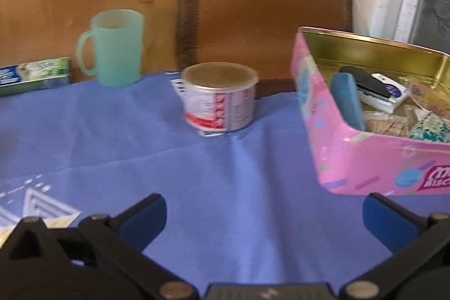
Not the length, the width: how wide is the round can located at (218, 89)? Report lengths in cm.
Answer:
It's about 7.9 centimetres across.
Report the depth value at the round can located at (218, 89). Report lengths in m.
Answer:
Estimated at 0.326 metres.
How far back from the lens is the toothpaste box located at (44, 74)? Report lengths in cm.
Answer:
Estimated at 39.4 centimetres.
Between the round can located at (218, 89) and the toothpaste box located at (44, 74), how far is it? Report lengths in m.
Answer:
Around 0.306 metres, point to point.
